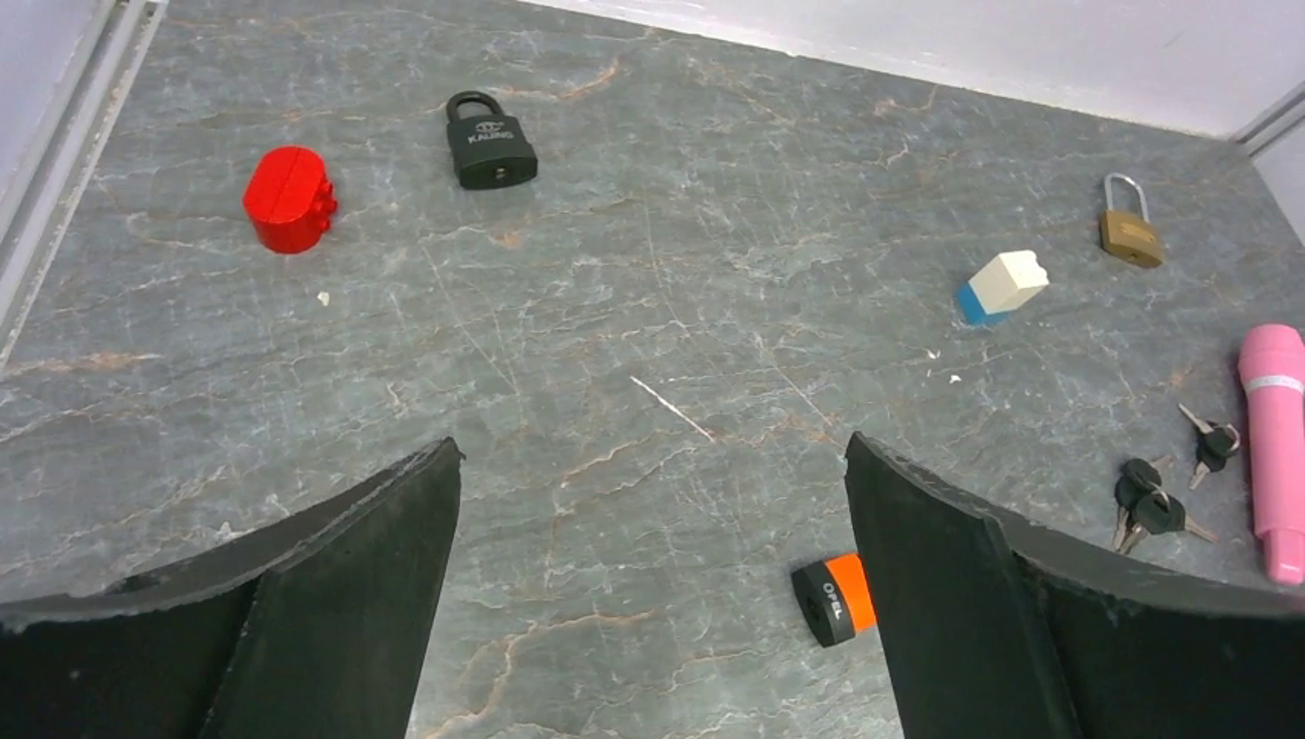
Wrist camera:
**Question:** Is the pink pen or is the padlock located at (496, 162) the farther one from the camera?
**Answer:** the pink pen

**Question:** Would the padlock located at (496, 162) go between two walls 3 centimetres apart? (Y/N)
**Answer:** N

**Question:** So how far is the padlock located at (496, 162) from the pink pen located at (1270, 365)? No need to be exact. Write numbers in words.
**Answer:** sixty-five centimetres

